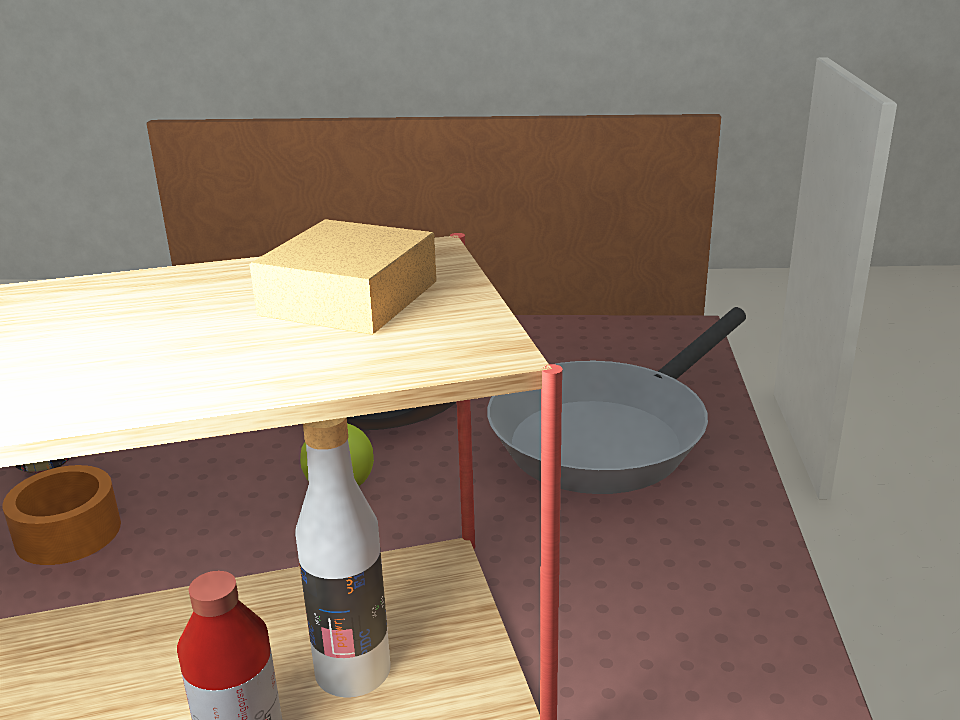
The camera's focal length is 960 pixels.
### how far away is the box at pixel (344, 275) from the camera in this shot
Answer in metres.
0.6 m

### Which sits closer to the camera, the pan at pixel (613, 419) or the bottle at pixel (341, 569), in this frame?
the bottle

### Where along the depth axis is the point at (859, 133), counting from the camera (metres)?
2.2 m

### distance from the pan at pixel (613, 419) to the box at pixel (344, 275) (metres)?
0.6 m

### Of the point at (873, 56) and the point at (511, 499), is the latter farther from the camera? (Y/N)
N

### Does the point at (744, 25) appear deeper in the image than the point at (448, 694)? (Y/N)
Y

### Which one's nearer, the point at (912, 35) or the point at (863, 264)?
the point at (863, 264)

